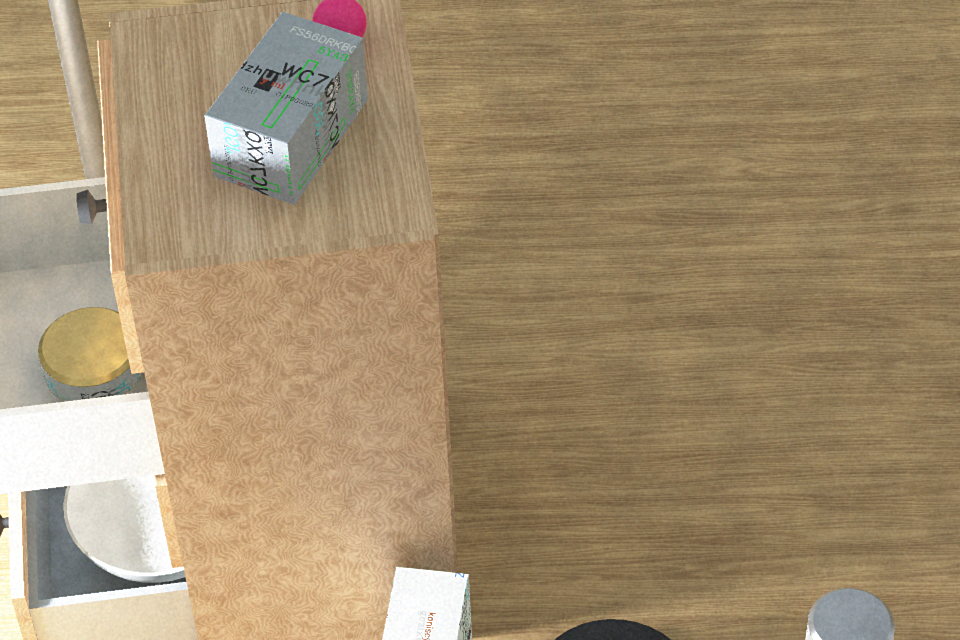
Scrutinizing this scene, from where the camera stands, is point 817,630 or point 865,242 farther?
point 865,242

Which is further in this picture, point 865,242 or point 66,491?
point 865,242

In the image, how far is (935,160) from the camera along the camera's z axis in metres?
2.733

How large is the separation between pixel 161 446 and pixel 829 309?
797mm

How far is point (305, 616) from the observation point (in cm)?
231.3

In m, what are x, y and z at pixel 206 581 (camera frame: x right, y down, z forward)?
(-0.234, 0.224, 2.251)

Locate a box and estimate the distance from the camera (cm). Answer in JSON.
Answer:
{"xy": [287, 107], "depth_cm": 194.5}

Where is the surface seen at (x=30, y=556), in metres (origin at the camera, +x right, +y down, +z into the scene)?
(-0.395, 0.208, 2.313)

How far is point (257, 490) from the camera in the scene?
2160mm

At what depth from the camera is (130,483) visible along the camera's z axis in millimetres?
2460

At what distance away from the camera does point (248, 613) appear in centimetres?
229.7

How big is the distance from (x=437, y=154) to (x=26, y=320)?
63.0cm

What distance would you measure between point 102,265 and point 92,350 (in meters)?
0.128

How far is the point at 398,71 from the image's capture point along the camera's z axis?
206.2 centimetres

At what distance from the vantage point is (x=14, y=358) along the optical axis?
223.2cm

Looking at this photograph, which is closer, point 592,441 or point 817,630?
point 817,630

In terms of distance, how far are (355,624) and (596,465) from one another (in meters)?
0.305

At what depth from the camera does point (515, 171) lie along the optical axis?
2738mm
